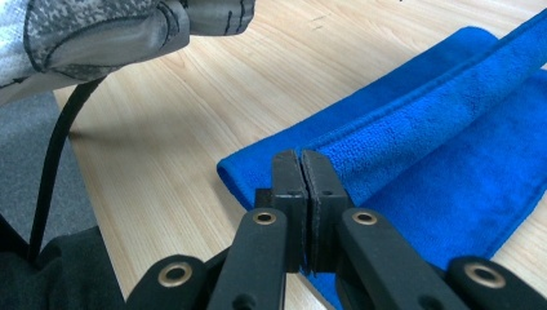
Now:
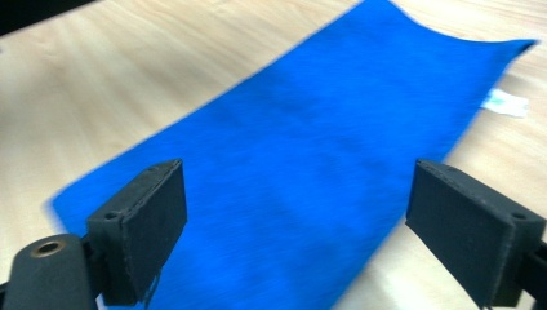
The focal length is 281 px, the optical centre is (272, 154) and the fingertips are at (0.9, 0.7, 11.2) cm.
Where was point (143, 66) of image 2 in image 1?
[259, 70]
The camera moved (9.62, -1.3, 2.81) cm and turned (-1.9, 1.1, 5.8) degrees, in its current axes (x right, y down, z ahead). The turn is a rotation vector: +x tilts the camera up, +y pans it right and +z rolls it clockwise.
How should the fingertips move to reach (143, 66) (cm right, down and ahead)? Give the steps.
In image 1: (259, 70)
Lens distortion: small
Corrected for the turn = (259, 70) rotated by (1.9, -1.1, -5.8) degrees = (244, 62)
Parallax in x = 244 - 143 = 101 px
Pixels from centre = 244 - 272 = -28 px
Depth = (focal length * move right - pixels from centre * move ahead) / parallax = (281 * 9.62 - (-28) * 2.81) / 101 = (2703.22 - (-78.68)) / 101 = 2781.9 / 101 = 27.5 cm
Right of the camera = (x - centre x) * depth / focal length = (143 - 272) * 27.5 / 281 = -12.6 cm
Down from the camera = (y - centre y) * depth / focal length = (66 - 154) * 27.5 / 281 = -8.6 cm
From the fingertips = (right, down, depth) - fingertips = (-12.6, -8.6, 27.5) - (0.9, 0.7, 11.2) = (-13.5, -9.3, 16.3) cm
Is that point where the fingertips would close? no
